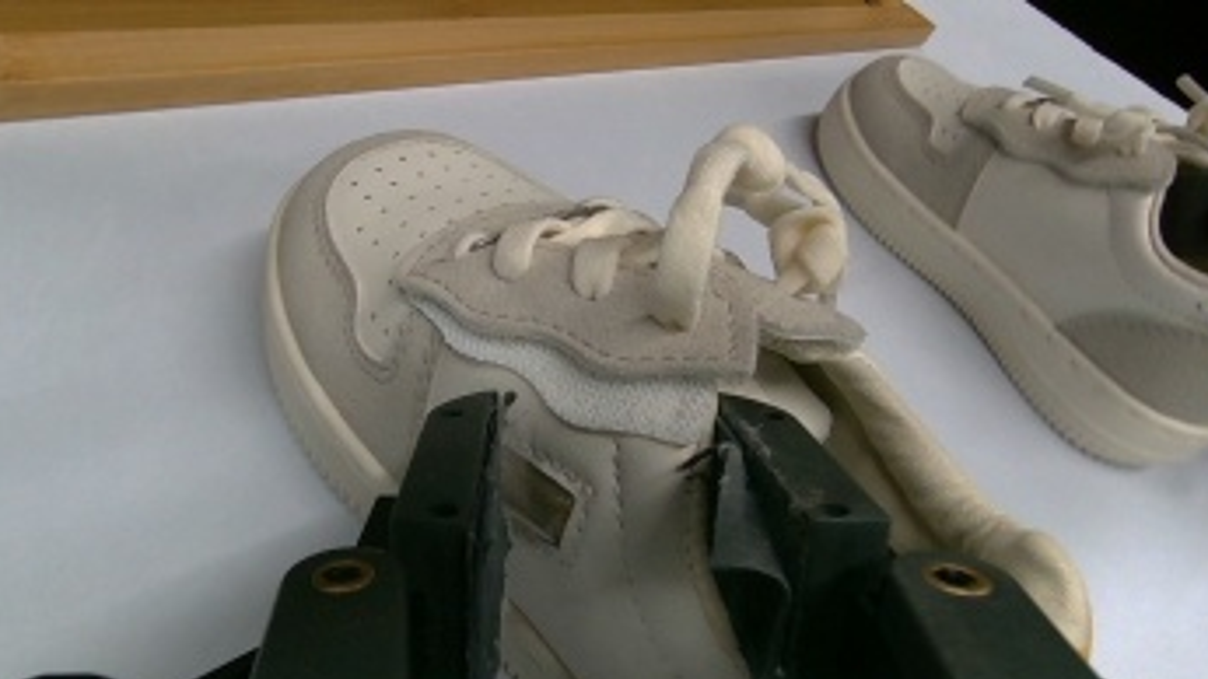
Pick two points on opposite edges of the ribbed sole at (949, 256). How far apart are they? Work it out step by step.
Real size ≈ 15.3 cm
Edge pixels: (816, 139), (1178, 458)
Size in the image = √((1178 − 816)² + (458 − 139)²) = 482 px
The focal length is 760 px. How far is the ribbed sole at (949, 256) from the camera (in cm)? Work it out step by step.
Depth = focal length × real size / size in the image = 760 × 15.3 / 482 = 24.1 cm
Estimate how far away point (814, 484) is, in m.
0.08
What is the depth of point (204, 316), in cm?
16.3
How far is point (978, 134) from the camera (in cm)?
23.6
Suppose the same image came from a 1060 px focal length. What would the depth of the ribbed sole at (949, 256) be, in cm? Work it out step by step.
Depth = focal length × real size / size in the image = 1060 × 15.3 / 482 = 33.6 cm
